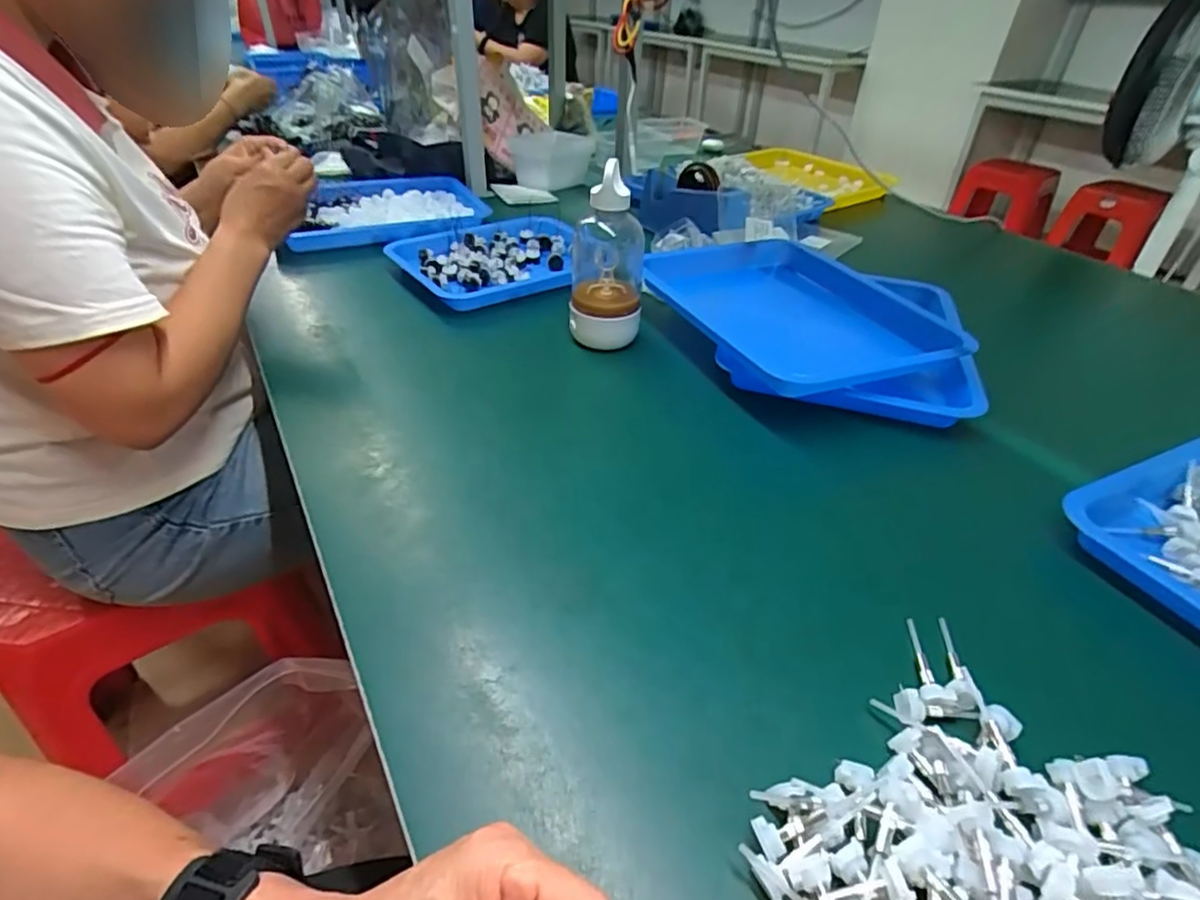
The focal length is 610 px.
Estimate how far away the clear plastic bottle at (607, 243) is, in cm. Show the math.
Edge pixels: (613, 157), (603, 351)
Physical size ≈ 21.8 cm
Apparent size = √((613 − 603)² + (351 − 157)²) = 194 px
Depth = focal length × physical size ÷ apparent size = 610 × 21.8 ÷ 194 = 68.5 cm
